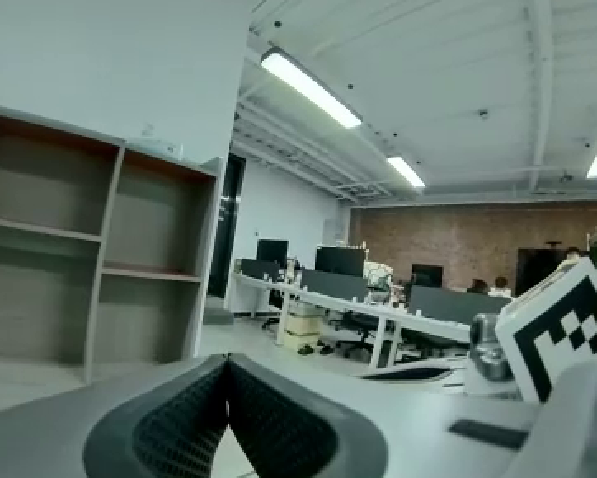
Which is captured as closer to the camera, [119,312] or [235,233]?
[119,312]

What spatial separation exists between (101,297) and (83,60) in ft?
2.146

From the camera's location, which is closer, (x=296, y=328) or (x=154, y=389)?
(x=154, y=389)

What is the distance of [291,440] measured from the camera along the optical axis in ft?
0.233

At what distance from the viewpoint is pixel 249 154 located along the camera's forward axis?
396.4 centimetres

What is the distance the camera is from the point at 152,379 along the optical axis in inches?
2.89

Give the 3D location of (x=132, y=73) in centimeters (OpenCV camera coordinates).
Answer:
(-43.5, -47.9, 51.3)

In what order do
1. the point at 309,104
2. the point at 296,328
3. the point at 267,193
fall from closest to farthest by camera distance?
the point at 309,104 → the point at 296,328 → the point at 267,193

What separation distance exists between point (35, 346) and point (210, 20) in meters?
1.192

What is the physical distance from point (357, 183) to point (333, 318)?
263.4 centimetres

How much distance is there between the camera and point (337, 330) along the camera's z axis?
444.9cm

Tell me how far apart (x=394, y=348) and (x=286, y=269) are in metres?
1.639

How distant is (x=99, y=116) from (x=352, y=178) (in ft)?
14.717

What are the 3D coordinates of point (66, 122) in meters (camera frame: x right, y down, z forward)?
(-0.540, -0.293, 0.397)

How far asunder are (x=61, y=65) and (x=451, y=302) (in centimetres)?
263.6

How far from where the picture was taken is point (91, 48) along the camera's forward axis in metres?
0.414

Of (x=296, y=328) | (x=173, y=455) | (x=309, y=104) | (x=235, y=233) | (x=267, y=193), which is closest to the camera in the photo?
(x=173, y=455)

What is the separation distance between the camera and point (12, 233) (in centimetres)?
31.6

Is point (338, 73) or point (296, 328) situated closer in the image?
point (338, 73)

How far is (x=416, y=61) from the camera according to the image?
6.612 ft

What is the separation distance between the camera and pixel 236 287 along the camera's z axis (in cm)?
397.0

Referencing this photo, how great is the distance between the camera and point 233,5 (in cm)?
77.4

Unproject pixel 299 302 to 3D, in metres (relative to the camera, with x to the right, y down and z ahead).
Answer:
(0.026, 0.785, 3.107)
